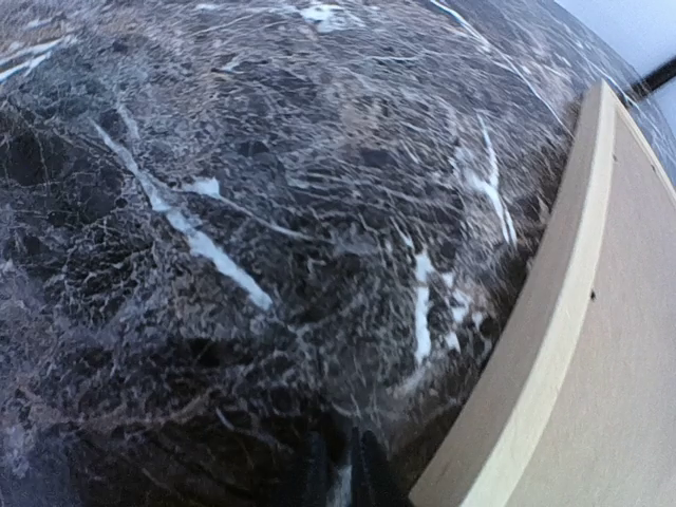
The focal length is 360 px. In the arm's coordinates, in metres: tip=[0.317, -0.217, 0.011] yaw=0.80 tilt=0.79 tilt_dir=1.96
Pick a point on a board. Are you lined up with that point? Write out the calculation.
Board: at (634, 370)
Spot straight below the gripper: (337, 446)
Error right in the image ≈ 0.166 m
Error up in the image ≈ 0.005 m
Image right, in the arm's axes = (cos(yaw), sin(yaw)) = (cos(0.80), sin(0.80)) = (0.697, 0.717)
Image up, in the arm's axes = (-sin(yaw), cos(yaw)) = (-0.717, 0.697)
Move = error right × image right + error up × image up = 0.166 × (0.697, 0.717) + 0.005 × (-0.717, 0.697) = (0.112, 0.123) m
New position = tip + move = (0.317, -0.217) + (0.112, 0.123) = (0.429, -0.094) m
Distance to move = √(0.112² + 0.123²) = 0.166 m
Lined up (within 0.02 m)? 0.166 ≥ 0.02, so no
